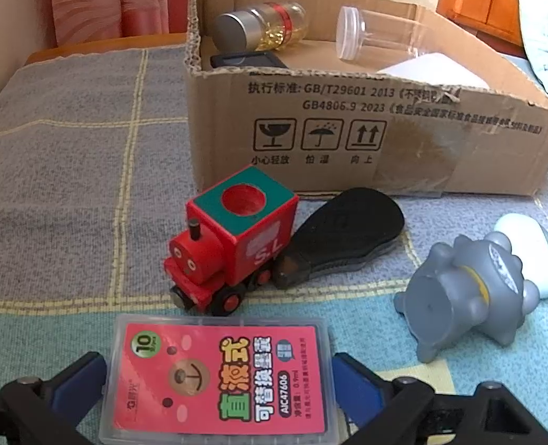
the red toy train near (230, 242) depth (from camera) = 14 centimetres
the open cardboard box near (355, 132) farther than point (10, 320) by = 5 centimetres
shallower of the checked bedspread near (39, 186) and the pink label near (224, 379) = The pink label
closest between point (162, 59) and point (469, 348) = Point (469, 348)
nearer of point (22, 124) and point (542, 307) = Point (542, 307)
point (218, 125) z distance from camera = 18 centimetres
